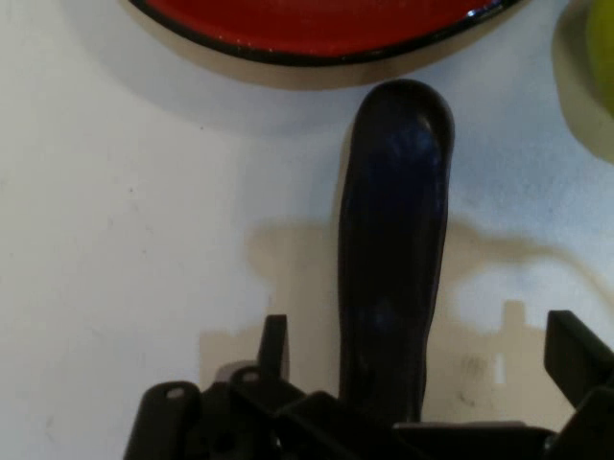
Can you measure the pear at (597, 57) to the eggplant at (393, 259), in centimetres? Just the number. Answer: 9.7
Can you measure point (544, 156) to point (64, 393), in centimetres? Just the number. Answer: 23.2
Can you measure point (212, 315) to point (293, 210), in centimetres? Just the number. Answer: 5.9
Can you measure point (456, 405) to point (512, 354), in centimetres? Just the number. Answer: 3.0
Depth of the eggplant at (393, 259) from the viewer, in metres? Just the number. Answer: 0.214
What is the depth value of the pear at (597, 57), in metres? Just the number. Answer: 0.198
